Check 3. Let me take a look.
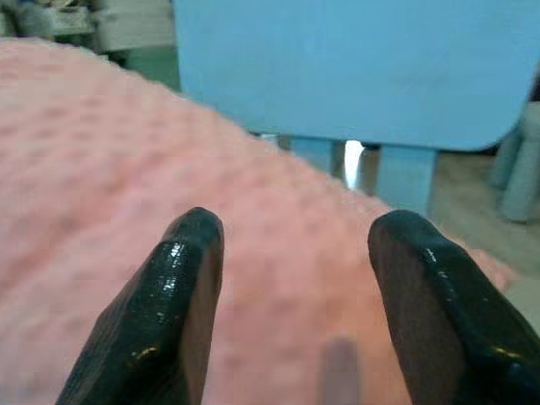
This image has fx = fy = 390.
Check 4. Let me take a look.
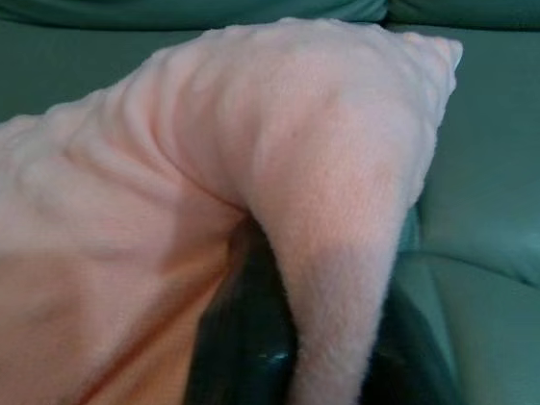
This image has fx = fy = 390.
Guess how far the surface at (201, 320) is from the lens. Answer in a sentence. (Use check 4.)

The distance between the lens and the surface at (201, 320) is 2.5 in.

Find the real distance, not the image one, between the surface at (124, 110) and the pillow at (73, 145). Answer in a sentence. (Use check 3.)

The surface at (124, 110) and the pillow at (73, 145) are 1.5 in apart.

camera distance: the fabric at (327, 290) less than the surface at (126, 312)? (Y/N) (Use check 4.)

Y

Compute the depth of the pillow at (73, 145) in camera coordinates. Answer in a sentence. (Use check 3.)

The pillow at (73, 145) lies at roughly 6.9 in from the camera.

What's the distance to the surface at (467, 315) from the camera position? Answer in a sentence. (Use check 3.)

In camera coordinates, the surface at (467, 315) has a depth of 2.5 in.

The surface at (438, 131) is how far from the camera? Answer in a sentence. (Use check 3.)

The range from the camera to the surface at (438, 131) is 12.4 in.

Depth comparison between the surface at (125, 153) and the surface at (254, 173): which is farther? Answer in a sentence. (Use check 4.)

Measured from the camera, the farther of the surface at (125, 153) and the surface at (254, 173) is the surface at (125, 153).

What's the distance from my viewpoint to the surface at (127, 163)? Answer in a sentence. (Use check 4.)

The estimated depth of the surface at (127, 163) from the camera is 4.3 in.

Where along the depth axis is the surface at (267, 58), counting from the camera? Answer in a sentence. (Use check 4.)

From the lens, the surface at (267, 58) is about 3.3 in away.

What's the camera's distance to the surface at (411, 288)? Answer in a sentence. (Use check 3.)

The surface at (411, 288) sits 3.1 in from the camera.

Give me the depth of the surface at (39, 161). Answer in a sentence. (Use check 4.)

The range from the camera to the surface at (39, 161) is 4.9 in.

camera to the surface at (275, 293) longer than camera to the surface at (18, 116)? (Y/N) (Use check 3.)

N

